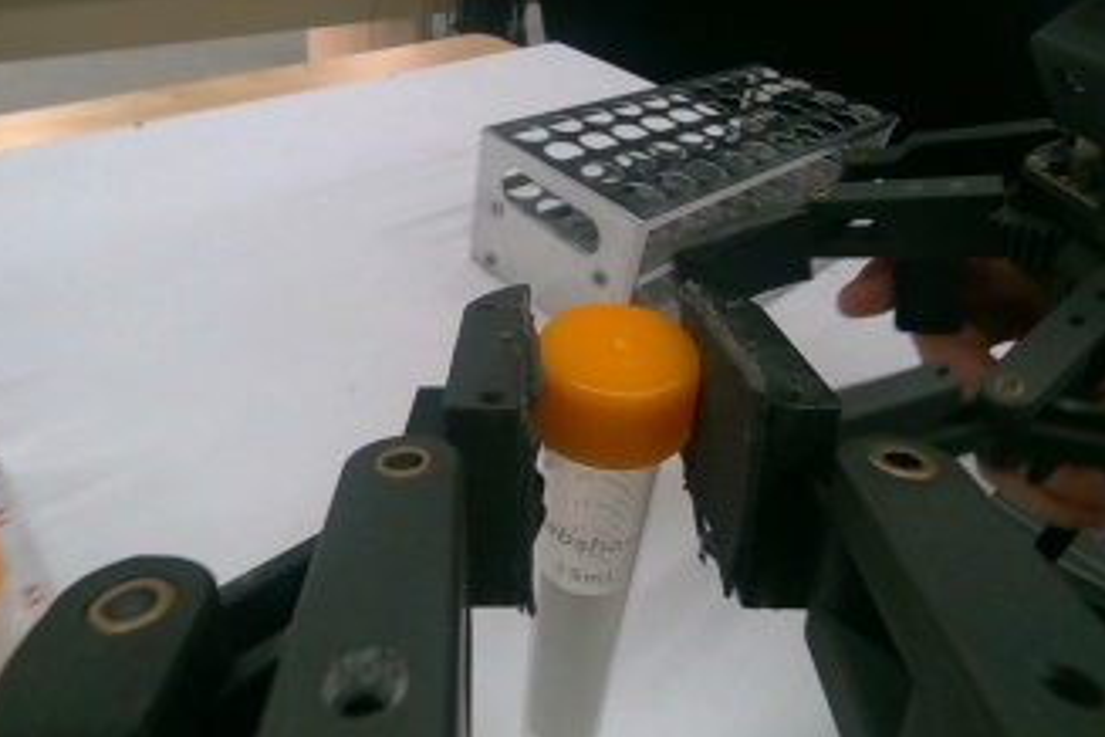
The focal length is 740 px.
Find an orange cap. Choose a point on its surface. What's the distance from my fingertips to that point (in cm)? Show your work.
Where the fingertips would meet: at (594, 351), depth ≈ 11.2 cm
Orange cap: at (616, 353), depth ≈ 9.9 cm
Ahead = object depth - fingertip depth = 9.9 - 11.2 = -1.3 cm
Right of the fingertips ≈ 0.2 cm
Down from the fingertips ≈ 0.0 cm
Straight-line distance = √(ahead² + right² + down²) = √((-1.3)² + 0.2² + 0.0²) = 1.3 cm
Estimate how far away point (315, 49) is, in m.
2.206
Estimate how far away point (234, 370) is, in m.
0.307
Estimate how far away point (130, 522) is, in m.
0.245
